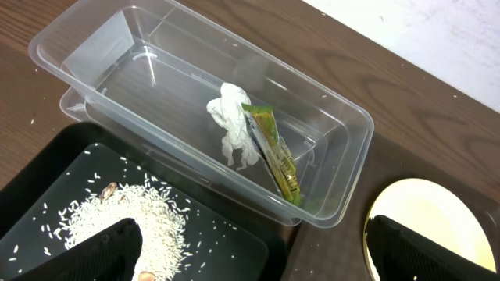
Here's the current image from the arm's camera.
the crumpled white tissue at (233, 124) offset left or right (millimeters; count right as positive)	-22
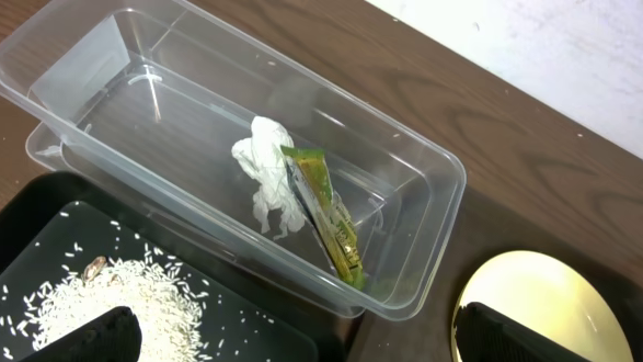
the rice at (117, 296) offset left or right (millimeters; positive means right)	-141
